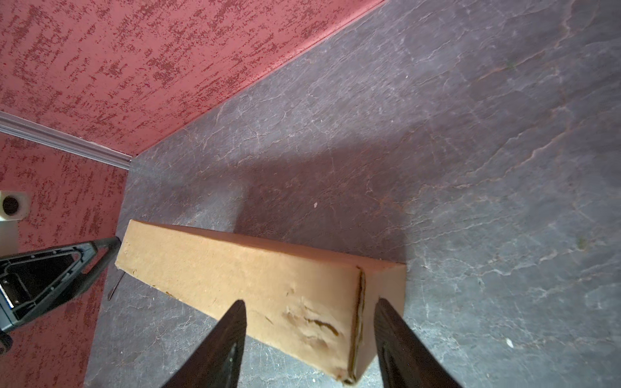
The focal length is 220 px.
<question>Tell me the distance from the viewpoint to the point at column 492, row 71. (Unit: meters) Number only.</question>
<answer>0.248</answer>
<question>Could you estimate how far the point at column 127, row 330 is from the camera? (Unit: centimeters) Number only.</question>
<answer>48.4</answer>
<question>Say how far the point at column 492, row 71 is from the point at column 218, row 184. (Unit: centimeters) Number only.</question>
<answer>45.5</answer>
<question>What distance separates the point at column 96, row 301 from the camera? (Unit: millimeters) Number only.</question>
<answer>614</answer>
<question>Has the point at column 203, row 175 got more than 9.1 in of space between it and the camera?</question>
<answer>Yes</answer>
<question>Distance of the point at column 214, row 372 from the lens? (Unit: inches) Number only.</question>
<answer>2.6</answer>
